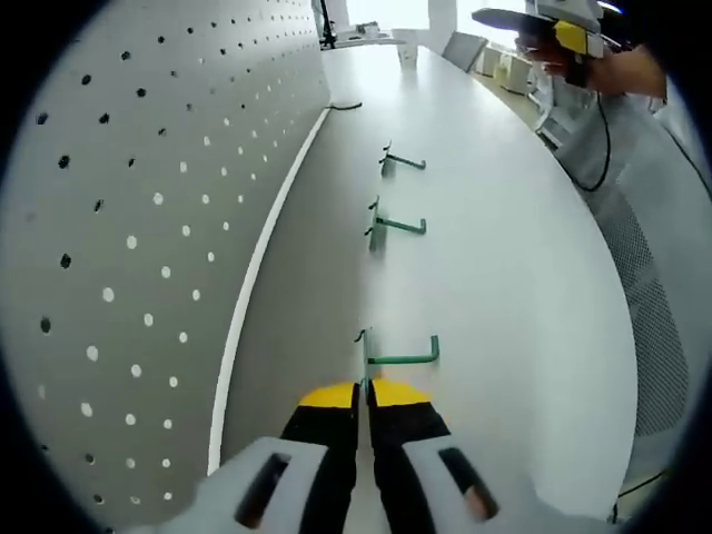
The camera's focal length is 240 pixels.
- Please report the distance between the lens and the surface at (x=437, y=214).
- Measured from the camera, the surface at (x=437, y=214) is 7.2 in away.
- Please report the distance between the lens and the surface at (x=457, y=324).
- Measured from the camera, the surface at (x=457, y=324) is 5.4 in away.
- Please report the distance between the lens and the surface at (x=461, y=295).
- Measured from the camera, the surface at (x=461, y=295) is 5.7 in away.
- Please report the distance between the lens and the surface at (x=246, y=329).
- Measured from the camera, the surface at (x=246, y=329) is 5.9 in away.
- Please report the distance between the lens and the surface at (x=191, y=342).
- Measured from the camera, the surface at (x=191, y=342) is 4.1 in away.
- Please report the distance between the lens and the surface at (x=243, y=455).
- Measured from the camera, the surface at (x=243, y=455) is 1.9 in away.
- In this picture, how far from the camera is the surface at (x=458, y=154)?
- As far as I can tell, the surface at (x=458, y=154) is 8.9 in from the camera.
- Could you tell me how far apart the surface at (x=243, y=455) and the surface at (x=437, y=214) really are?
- The surface at (x=437, y=214) lies at a distance from the surface at (x=243, y=455) of about 7.7 in.
